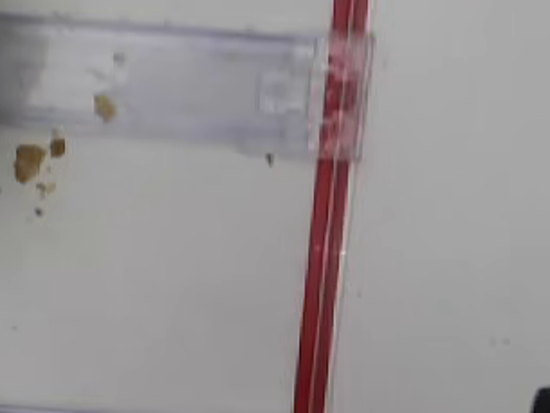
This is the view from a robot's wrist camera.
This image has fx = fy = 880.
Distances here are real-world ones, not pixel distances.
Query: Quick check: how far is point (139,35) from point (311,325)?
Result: 105 mm
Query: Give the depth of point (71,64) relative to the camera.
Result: 261 mm
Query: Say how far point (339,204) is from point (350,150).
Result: 17 mm
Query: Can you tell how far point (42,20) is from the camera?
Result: 258 mm
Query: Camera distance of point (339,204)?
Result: 274 mm
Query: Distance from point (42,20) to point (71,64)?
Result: 15 mm
